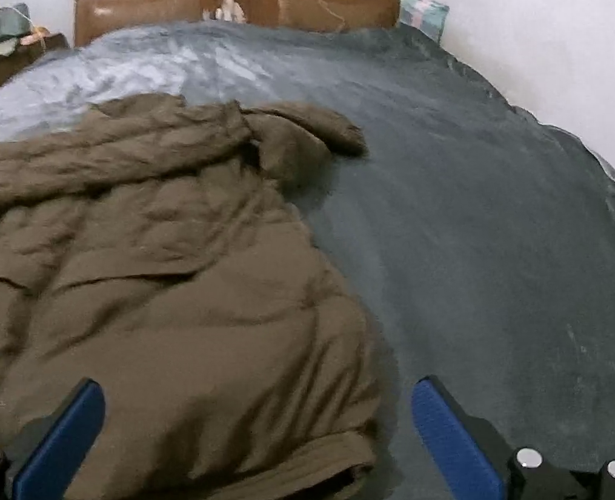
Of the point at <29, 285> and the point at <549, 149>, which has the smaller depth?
the point at <29, 285>
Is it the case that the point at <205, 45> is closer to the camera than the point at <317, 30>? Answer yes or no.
yes
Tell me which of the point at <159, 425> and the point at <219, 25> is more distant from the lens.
the point at <219, 25>
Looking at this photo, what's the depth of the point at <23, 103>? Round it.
78 centimetres
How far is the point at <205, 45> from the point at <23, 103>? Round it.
79 centimetres
